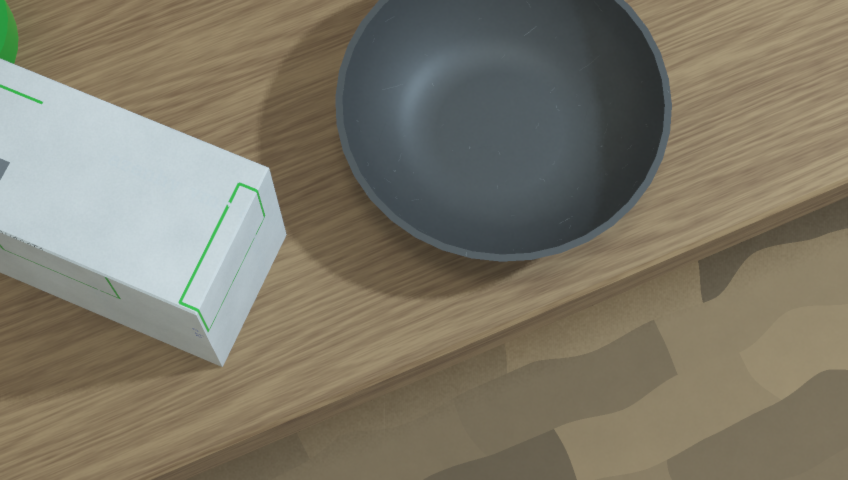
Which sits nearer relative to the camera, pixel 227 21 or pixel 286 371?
pixel 286 371

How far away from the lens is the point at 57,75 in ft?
2.340

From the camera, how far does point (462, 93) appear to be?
0.706 m

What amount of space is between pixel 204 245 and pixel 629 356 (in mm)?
878

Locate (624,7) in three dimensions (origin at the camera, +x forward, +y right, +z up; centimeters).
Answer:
(68.2, 8.6, 9.9)

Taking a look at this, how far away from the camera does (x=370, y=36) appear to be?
0.684 metres

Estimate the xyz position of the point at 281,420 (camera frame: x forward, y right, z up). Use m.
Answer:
(0.664, -0.059, -0.075)

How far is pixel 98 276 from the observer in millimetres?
604

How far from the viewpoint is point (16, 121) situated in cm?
61.8

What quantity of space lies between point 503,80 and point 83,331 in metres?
0.213

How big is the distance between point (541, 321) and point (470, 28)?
134 mm

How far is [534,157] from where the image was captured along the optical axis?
2.283ft

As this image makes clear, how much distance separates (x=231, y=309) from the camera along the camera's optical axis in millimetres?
644

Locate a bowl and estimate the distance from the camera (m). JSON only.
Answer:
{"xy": [503, 120], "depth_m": 0.701}

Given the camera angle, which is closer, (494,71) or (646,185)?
(646,185)

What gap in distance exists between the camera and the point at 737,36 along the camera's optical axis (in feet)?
2.358

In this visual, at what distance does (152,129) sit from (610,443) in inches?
34.02
